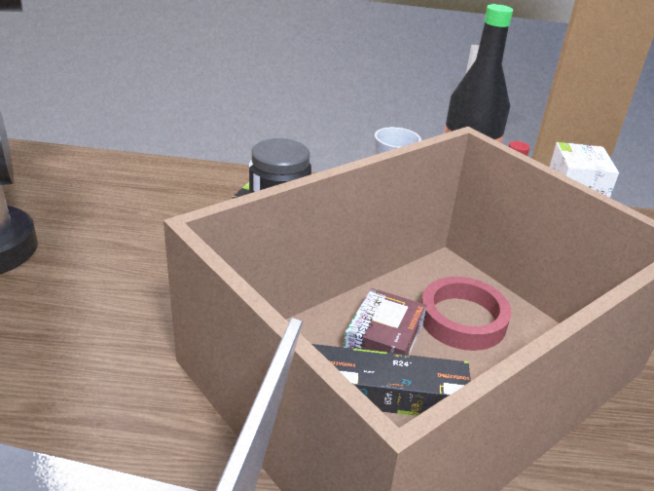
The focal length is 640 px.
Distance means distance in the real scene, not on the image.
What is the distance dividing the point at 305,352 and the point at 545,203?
15.28 inches

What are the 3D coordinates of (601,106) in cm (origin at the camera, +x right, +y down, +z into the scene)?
(91.8, -46.3, 211.0)

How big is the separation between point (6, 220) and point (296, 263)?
352 mm

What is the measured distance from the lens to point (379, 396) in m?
0.608

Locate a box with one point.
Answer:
[385,323]

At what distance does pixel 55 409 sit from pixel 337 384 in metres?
0.320

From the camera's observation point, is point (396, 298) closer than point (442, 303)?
Yes

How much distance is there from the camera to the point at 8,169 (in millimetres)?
710

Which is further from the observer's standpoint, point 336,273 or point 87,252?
point 87,252

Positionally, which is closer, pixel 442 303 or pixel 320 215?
pixel 320 215

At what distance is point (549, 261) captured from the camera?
729 millimetres

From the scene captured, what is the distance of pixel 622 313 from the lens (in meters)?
0.532

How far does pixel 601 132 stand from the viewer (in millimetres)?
2162

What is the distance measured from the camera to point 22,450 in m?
0.553

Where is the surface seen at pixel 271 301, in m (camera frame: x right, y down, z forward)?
(-0.059, 0.060, 0.690)

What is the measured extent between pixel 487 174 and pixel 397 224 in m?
0.123

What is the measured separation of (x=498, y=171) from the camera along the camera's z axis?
74.7 centimetres

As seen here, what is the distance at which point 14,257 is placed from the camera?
0.759m
